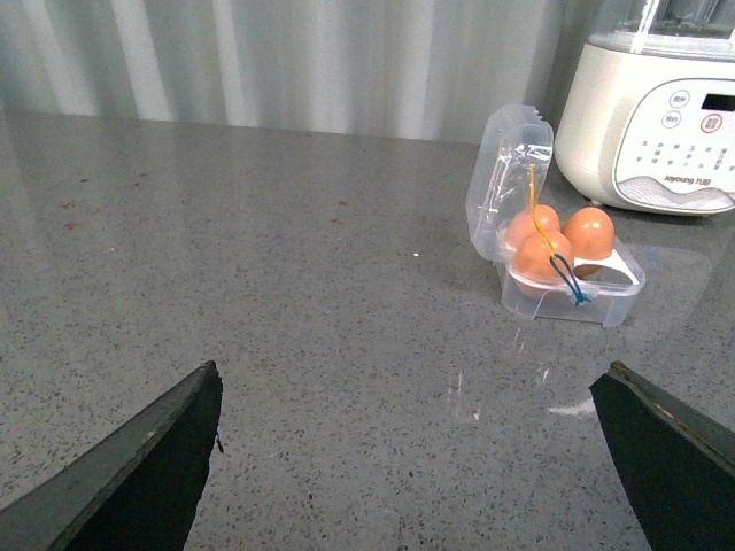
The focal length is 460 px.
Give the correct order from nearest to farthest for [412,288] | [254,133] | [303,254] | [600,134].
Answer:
[412,288], [303,254], [600,134], [254,133]

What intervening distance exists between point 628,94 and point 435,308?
1.041 ft

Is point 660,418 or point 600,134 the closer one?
point 660,418

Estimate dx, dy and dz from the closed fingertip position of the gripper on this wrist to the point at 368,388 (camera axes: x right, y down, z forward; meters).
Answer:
(-0.008, 0.043, 0.176)

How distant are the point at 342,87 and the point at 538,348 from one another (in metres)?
0.564

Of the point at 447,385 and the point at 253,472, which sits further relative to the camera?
the point at 447,385

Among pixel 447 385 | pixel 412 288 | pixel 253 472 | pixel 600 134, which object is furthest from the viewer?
pixel 600 134

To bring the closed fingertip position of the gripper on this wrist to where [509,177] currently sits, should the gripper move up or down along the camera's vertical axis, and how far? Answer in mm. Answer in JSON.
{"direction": "up", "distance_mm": 91}

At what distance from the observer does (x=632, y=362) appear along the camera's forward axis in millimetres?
311

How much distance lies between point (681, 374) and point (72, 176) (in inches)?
25.07

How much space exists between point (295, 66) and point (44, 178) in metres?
0.389

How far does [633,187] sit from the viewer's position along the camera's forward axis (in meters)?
0.486

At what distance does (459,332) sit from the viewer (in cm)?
32.8

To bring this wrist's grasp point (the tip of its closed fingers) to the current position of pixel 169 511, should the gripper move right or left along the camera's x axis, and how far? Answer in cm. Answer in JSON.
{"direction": "left", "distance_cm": 4.3}

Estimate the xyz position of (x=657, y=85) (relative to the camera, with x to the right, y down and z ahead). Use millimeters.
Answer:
(281, -191, 439)

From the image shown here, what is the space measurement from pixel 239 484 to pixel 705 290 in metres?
0.407

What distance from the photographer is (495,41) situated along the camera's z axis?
0.675 metres

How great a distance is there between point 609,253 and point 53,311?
0.417 m

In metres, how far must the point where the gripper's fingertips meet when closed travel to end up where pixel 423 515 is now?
0.142

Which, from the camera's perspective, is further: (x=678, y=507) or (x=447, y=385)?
(x=447, y=385)

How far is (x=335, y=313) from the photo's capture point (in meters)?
0.339

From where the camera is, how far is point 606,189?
0.504m

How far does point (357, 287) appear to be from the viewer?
37.1 cm

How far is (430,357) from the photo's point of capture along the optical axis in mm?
304

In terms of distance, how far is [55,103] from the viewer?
0.779 meters

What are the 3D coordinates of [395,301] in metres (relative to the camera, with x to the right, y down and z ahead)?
(0.022, 0.015, 0.356)

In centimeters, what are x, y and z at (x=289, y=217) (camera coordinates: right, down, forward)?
(-7.9, -6.7, 47.4)
